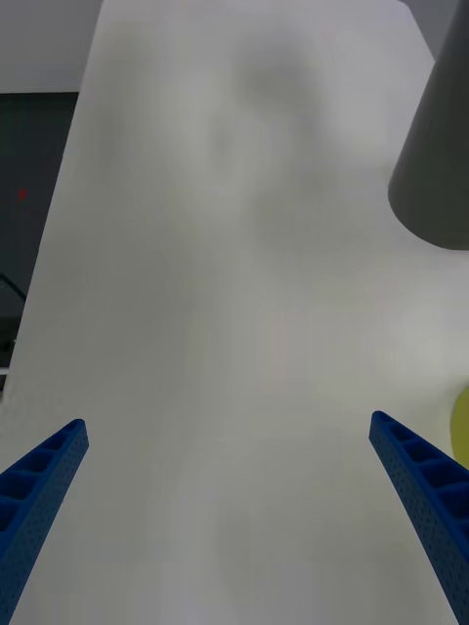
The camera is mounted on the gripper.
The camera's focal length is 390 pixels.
1. Which is closer to where the photo was taken from, the surface at [94, 494] or the gray bin at [439, 146]? Use a full sentence.
Comparing the surface at [94, 494] and the gray bin at [439, 146], the smaller distance from the camera belongs to the surface at [94, 494].
2. Which is closer to where the photo was taken from, the surface at [292, 587] or the surface at [128, 8]? Use a full sentence.
Comparing the surface at [292, 587] and the surface at [128, 8], the smaller distance from the camera belongs to the surface at [292, 587].
3. Which is closer to where the photo was taken from, the surface at [409, 522] or the surface at [253, 124]? Use a full sentence.
Comparing the surface at [409, 522] and the surface at [253, 124], the smaller distance from the camera belongs to the surface at [409, 522].
